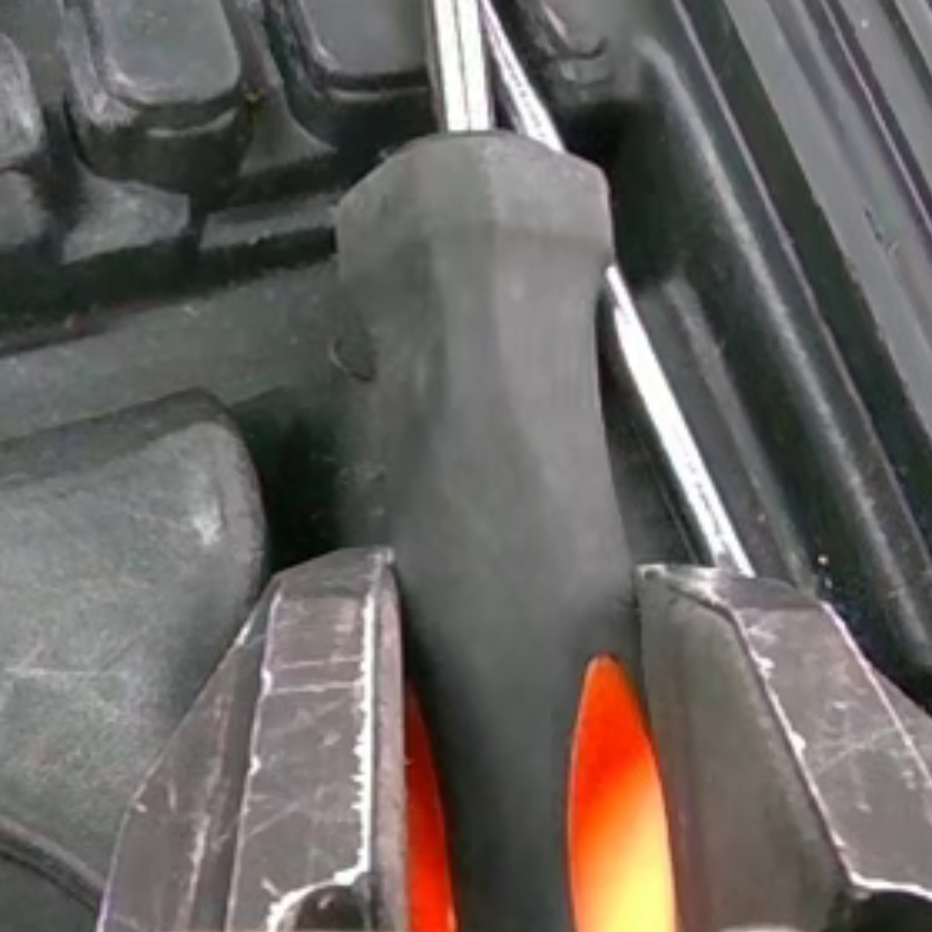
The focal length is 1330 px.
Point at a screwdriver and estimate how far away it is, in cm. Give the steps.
Location: (479, 242)
Opposite edges: (374, 398), (597, 383)
Span in pixels = √((597 - 374)² + (398 - 383)²) = 224 px
Actual span ≈ 1.8 cm
Distance = focal length × actual span / span in pixels = 1330 × 1.8 / 224 = 10.7 cm
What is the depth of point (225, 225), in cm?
12.7
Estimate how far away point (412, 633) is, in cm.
10.4
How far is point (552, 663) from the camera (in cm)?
9.8
